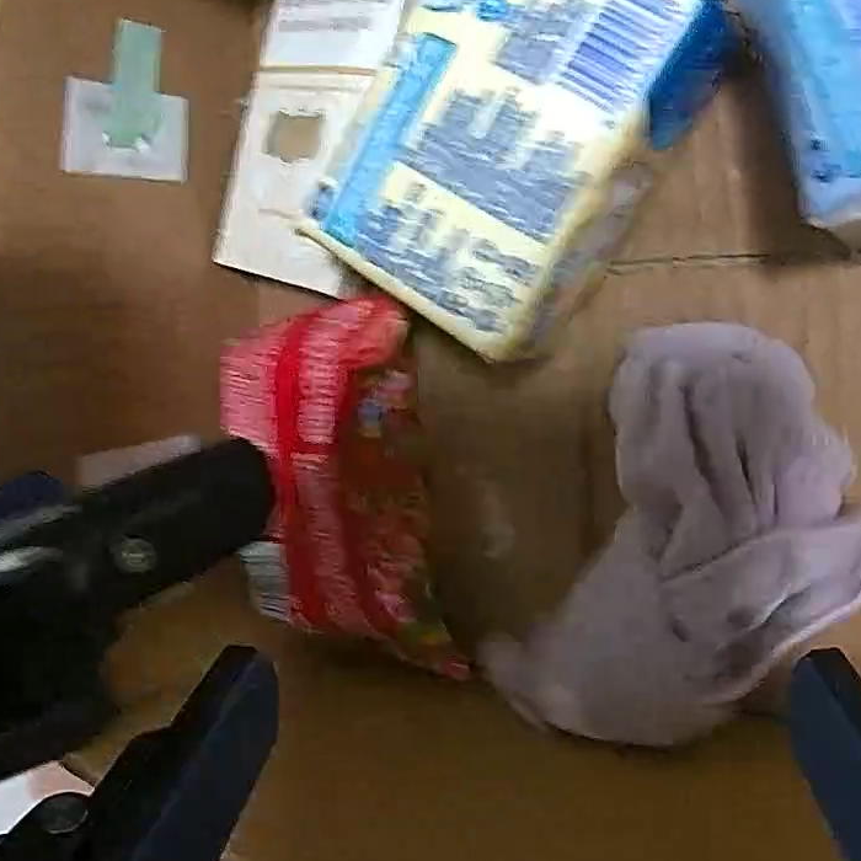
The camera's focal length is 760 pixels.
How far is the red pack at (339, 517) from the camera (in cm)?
21.6
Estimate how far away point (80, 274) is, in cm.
19.0
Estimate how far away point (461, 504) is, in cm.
22.3
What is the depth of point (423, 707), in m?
0.199
